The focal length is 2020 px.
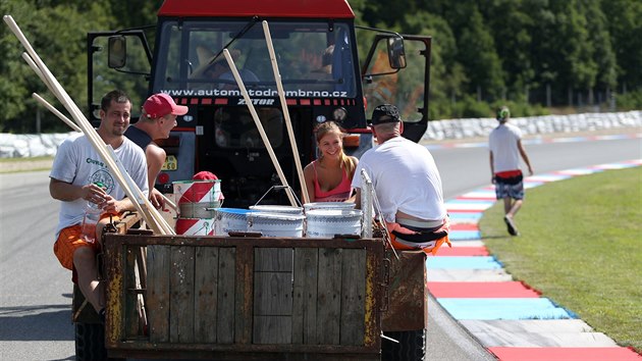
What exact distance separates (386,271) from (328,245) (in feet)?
1.21

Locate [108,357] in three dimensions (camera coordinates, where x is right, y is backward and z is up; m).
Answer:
(-1.19, -11.29, -0.99)

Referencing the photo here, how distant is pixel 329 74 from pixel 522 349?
4.09 m

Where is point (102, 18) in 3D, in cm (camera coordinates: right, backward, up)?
(-798, -7363, 590)

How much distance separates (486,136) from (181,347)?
5971 centimetres

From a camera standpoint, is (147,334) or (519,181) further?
(519,181)

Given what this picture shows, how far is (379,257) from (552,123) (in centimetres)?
6588

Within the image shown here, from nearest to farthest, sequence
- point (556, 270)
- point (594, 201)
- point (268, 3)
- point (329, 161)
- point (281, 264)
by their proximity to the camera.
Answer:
1. point (281, 264)
2. point (329, 161)
3. point (268, 3)
4. point (556, 270)
5. point (594, 201)

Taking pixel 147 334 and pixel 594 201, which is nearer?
pixel 147 334

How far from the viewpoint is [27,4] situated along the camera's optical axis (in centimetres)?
6002

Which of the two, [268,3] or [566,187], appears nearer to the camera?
[268,3]

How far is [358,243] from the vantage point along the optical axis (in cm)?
1046

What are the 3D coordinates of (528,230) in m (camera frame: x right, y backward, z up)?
(2.92, -28.44, -0.71)

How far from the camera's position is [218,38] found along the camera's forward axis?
58.4ft

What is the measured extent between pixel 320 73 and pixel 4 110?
39.3 metres

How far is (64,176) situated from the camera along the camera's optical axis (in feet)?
40.2

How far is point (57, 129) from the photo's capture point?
6073cm

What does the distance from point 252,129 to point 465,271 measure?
14.4 ft

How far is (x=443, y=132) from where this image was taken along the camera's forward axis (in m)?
66.9

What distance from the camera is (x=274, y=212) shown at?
11.3m

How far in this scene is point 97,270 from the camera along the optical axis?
1149 cm

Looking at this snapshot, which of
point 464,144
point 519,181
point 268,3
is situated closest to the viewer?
point 268,3

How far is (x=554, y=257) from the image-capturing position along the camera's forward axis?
23409 mm
